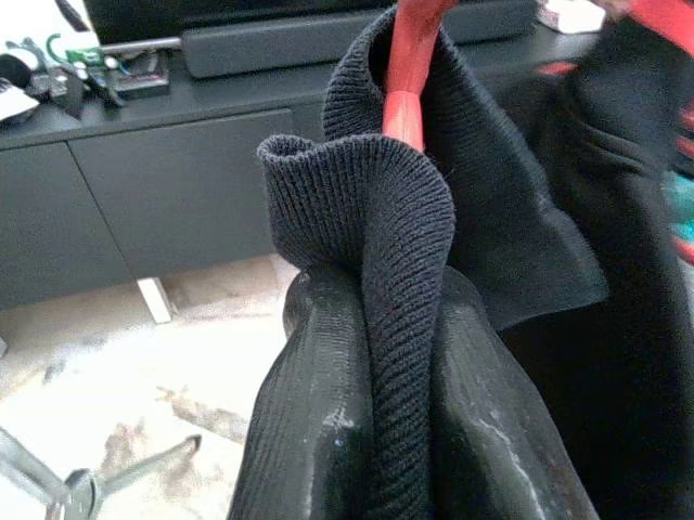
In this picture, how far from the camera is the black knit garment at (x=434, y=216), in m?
The camera is 0.069m from the black knit garment at (x=434, y=216).

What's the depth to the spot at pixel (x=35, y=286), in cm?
Roughly 87.1cm from the viewpoint.

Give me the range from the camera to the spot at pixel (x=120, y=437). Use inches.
Approximately 35.2in.

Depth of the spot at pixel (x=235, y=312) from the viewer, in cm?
Around 114.4cm.

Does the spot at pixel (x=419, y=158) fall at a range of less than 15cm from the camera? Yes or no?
Yes

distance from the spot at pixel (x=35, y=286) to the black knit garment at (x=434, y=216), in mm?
I'd say 1027mm.

